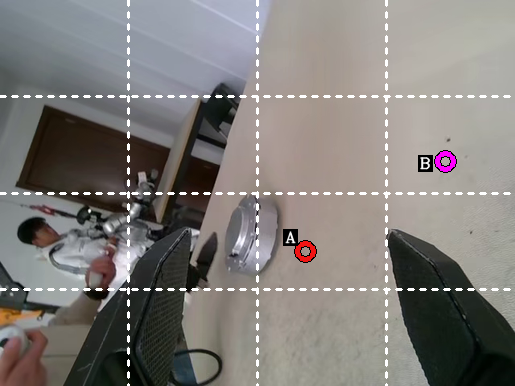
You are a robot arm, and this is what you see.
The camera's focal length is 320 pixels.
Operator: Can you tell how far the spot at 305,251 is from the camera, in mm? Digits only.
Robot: 317
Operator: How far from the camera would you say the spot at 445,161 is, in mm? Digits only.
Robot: 202
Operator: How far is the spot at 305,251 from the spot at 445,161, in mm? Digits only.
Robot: 157
